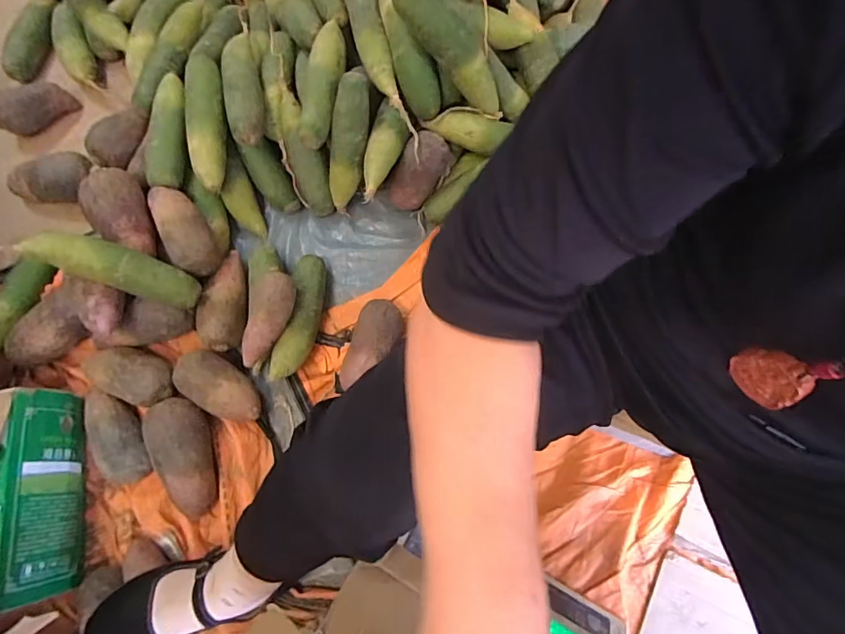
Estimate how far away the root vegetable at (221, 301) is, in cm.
71.6
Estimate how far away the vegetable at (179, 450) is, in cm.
65.5
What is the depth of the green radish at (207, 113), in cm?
71.2
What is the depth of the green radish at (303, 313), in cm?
72.1
